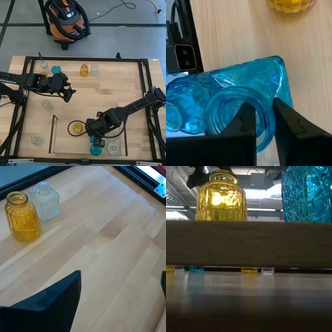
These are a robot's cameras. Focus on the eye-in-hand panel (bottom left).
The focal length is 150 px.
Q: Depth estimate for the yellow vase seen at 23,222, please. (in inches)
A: 13.0 in
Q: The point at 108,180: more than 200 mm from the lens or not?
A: yes
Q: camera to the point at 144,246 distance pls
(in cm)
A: 43.5 cm
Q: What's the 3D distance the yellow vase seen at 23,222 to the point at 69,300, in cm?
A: 28.6 cm
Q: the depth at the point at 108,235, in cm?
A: 43.3 cm
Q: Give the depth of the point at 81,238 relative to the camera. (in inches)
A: 16.3 in
